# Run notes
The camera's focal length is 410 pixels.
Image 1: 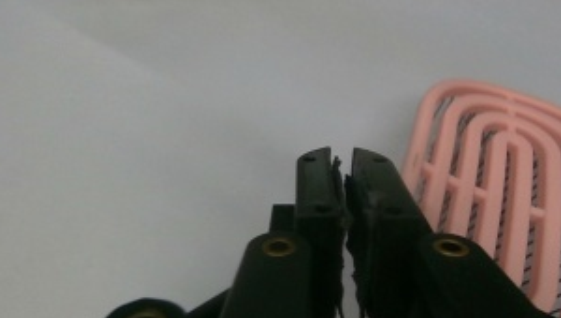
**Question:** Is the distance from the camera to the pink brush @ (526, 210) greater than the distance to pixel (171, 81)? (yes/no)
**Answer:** No

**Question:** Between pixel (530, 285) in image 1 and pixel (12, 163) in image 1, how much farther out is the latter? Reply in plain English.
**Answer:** That's about 75 millimetres.

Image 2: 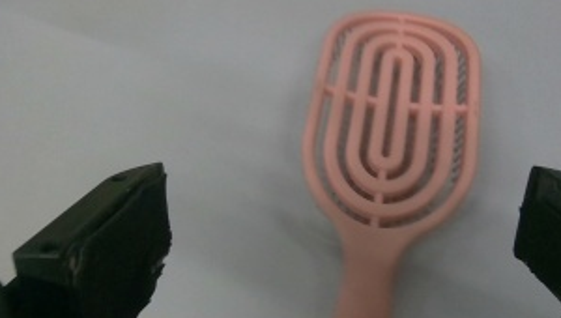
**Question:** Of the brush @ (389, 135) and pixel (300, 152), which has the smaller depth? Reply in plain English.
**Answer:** The brush @ (389, 135) sits closer.

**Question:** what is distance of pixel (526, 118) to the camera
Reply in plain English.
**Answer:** 201 millimetres or so.

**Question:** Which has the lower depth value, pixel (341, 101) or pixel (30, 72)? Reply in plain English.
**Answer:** Pixel (341, 101) is nearer.

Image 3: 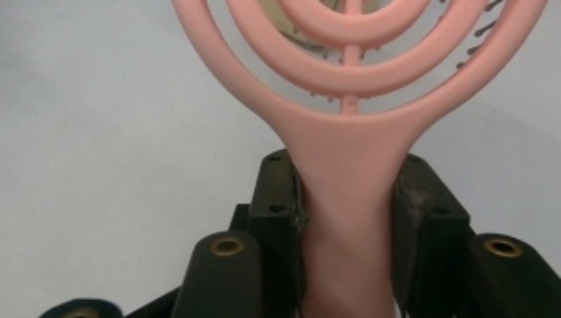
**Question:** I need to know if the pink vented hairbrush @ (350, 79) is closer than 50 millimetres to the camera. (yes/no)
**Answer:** No

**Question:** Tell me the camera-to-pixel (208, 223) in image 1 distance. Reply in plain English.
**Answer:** 163 millimetres from the camera.

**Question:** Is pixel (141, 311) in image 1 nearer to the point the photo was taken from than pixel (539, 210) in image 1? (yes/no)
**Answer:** Yes

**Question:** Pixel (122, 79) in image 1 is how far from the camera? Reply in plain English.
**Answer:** About 205 millimetres from the camera.

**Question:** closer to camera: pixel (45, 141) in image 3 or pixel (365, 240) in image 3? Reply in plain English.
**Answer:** Pixel (365, 240) in image 3.

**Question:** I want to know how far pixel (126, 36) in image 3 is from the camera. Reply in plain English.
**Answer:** Its depth is about 291 millimetres.

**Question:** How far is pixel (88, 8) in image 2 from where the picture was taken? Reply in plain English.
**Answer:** Close to 262 millimetres.

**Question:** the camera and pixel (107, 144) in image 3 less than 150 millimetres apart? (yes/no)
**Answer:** No

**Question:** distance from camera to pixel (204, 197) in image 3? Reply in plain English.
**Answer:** Roughly 215 millimetres.

